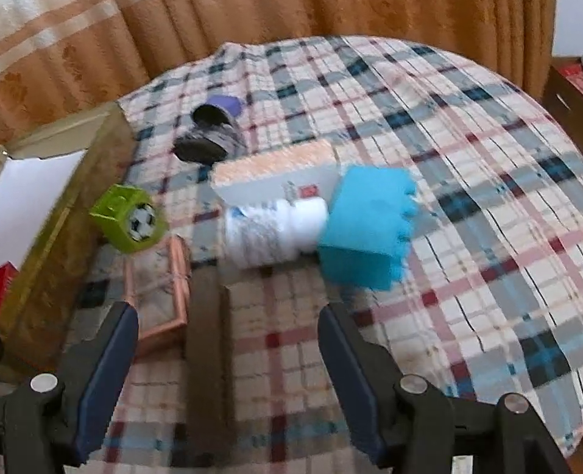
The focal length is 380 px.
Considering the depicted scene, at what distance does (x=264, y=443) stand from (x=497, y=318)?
0.393 ft

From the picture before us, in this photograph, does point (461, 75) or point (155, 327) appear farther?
point (461, 75)

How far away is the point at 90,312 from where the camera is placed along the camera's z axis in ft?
0.732

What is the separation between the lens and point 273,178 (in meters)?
0.218

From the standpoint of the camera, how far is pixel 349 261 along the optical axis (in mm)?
186

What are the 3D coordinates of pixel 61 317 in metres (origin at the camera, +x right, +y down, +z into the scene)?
(-0.147, 0.055, 0.207)

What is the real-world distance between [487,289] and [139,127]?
388 mm

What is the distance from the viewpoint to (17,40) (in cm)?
56.5

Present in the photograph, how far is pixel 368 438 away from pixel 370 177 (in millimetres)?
157

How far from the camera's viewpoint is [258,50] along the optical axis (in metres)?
0.459

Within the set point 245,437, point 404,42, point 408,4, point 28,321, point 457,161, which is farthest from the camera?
point 408,4

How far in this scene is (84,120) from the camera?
13.91 inches

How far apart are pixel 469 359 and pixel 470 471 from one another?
0.051 m

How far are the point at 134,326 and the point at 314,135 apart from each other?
23.9 cm

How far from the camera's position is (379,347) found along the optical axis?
95 mm

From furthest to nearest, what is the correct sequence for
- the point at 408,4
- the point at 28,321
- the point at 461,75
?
1. the point at 408,4
2. the point at 461,75
3. the point at 28,321

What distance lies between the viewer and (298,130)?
12.43 inches

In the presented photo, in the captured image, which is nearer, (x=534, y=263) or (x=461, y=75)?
(x=534, y=263)

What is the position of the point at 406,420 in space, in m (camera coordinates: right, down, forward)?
(0.027, 0.040, 0.073)

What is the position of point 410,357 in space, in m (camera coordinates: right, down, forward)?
(0.056, 0.055, 0.159)

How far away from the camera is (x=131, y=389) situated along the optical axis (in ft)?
0.582

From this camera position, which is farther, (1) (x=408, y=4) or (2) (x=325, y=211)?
(1) (x=408, y=4)

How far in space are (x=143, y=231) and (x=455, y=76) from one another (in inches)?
11.98
